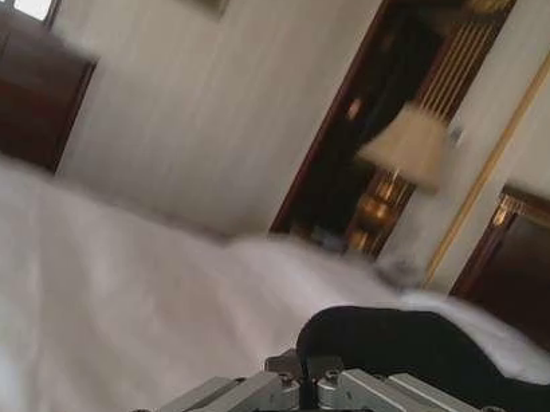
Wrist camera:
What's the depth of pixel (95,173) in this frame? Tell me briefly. Estimated at 3.2 metres.
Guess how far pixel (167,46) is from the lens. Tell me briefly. Maybe 3.2 metres.
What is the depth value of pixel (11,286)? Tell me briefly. Approximately 0.7 metres.
